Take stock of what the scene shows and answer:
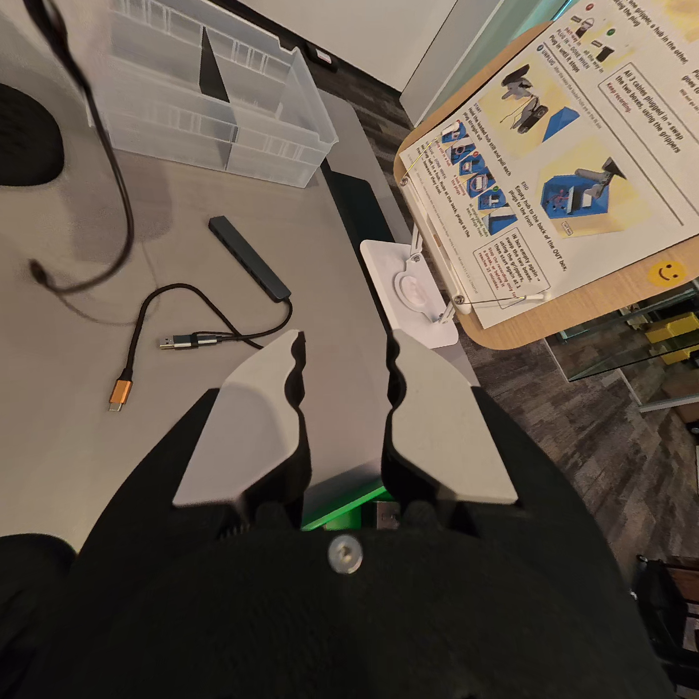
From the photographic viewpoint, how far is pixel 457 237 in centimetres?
37.9

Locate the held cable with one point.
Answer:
[121,189]

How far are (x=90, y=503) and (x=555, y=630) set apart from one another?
1.017ft

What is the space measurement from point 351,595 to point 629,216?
1.314 ft

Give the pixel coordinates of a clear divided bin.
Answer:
[212, 113]

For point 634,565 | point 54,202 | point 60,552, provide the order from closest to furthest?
point 60,552 < point 54,202 < point 634,565

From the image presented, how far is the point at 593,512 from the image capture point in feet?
5.924

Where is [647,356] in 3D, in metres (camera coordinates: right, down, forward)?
(2.081, 0.047, 2.046)

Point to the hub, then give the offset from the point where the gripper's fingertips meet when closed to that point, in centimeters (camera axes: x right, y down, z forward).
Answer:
[249, 257], offset (-13.0, -11.5, 24.2)

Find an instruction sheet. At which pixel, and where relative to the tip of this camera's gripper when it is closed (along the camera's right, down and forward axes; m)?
[567,170], offset (0.236, -0.186, 0.170)

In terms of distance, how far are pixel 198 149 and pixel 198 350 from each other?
0.913 ft

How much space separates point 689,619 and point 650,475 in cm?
92.7

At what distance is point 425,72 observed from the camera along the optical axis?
9.057 ft

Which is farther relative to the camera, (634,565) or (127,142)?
(634,565)

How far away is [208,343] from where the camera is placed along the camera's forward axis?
12.50 inches

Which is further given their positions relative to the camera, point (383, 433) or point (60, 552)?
point (383, 433)

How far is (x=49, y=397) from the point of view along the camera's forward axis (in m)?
0.242

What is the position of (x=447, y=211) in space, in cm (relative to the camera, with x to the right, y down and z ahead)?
(12.9, -18.2, 38.7)

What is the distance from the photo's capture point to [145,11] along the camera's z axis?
1.289 feet

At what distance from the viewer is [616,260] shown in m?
0.291

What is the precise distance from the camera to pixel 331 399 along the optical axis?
1.234 feet

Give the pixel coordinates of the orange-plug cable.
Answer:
[121, 391]
